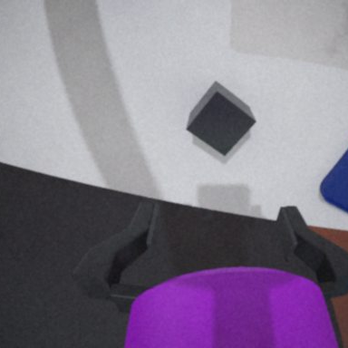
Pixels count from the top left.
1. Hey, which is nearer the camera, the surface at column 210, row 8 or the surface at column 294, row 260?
the surface at column 210, row 8
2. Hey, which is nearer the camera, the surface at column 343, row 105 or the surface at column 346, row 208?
the surface at column 343, row 105
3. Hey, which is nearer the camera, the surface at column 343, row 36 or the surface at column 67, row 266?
the surface at column 343, row 36
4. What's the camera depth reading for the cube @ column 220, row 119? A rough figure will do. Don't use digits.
seven inches
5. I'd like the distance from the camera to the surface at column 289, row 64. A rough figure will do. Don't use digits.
seven inches
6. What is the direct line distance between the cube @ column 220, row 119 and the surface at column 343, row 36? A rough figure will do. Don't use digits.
six inches
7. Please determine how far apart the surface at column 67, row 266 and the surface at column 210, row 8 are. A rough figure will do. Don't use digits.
eighteen inches
